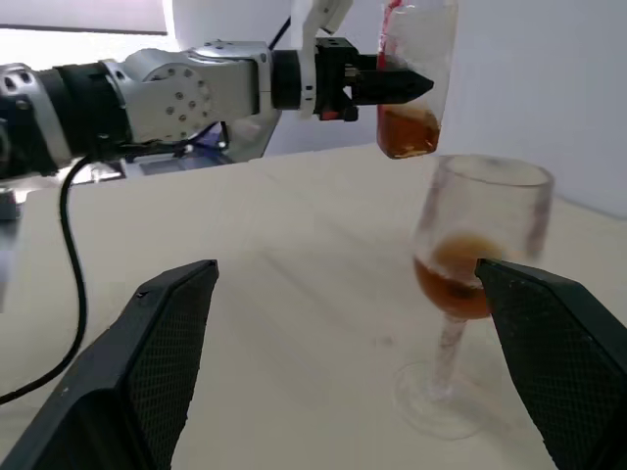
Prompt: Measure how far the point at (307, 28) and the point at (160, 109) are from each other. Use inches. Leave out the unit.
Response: 4.7

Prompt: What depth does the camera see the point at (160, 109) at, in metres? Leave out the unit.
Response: 0.257

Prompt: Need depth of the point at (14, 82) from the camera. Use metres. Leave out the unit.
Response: 0.220

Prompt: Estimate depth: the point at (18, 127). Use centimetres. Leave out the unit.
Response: 21.8

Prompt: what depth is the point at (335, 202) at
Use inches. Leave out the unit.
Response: 23.8

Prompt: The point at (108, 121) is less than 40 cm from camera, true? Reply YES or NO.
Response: YES

